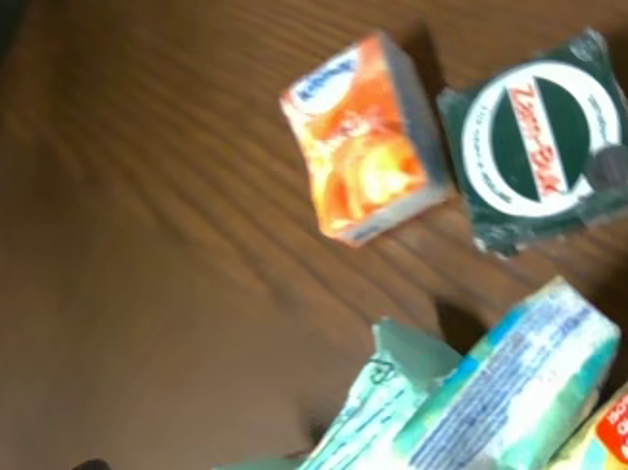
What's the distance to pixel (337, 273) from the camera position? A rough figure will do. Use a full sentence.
From the lens, pixel (337, 273) is about 28 cm away.
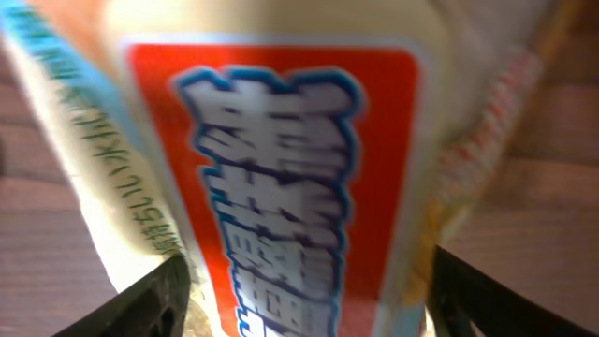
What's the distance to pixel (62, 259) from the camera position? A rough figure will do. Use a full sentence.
From the lens, pixel (62, 259) is about 11 cm away.
